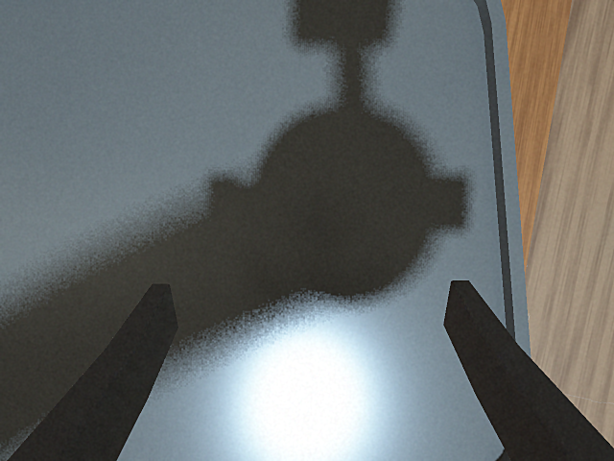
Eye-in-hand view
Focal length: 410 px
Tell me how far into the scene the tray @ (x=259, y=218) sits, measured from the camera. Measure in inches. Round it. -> 7
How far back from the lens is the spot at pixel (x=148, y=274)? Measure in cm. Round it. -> 18
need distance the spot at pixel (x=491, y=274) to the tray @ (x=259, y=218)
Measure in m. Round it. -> 0.10
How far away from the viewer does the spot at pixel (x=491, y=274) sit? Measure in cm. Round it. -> 18
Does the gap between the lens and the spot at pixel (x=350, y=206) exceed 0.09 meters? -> Yes
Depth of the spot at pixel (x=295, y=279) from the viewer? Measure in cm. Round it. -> 18
